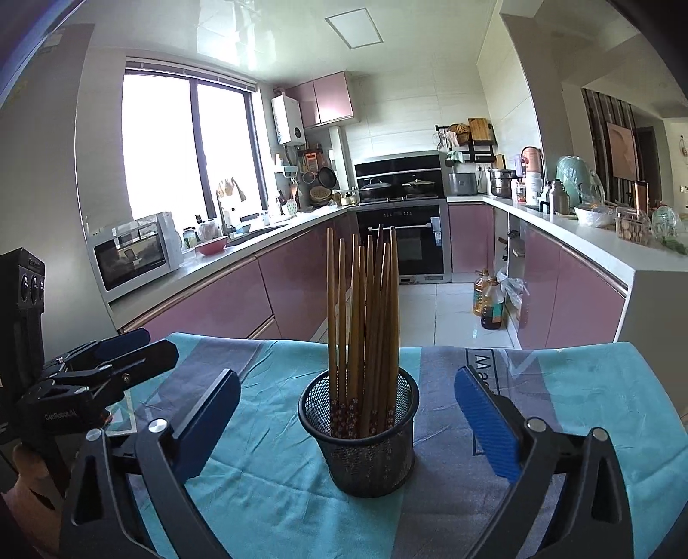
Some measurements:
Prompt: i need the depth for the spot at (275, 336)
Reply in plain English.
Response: Approximately 1307 mm.

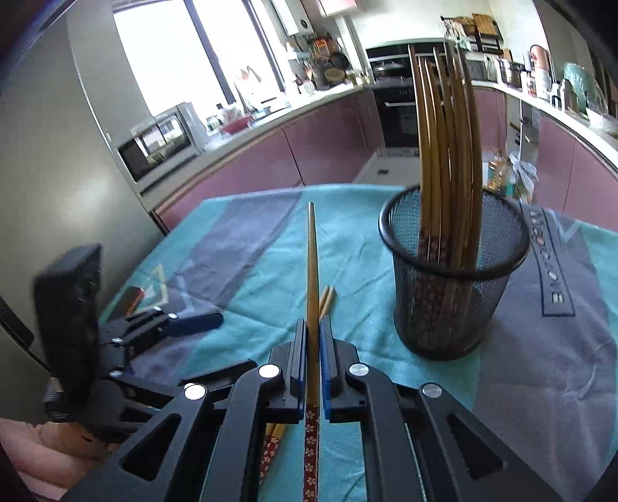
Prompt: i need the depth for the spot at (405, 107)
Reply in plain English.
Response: Approximately 1673 mm.

